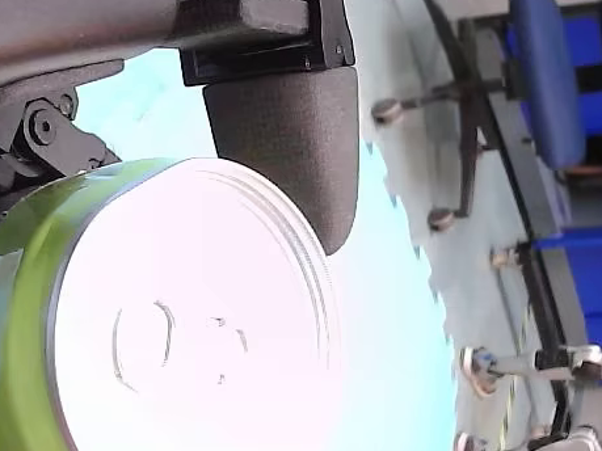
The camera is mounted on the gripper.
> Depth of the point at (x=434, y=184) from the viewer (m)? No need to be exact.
2.2 meters
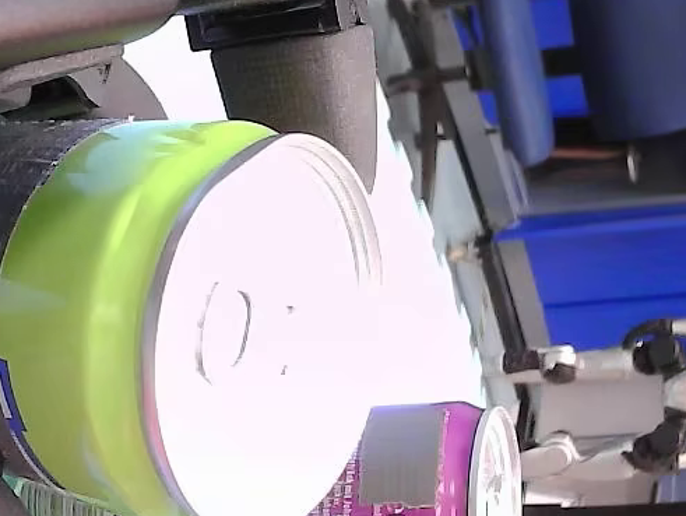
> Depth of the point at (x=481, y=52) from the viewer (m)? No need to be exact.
2.0 meters
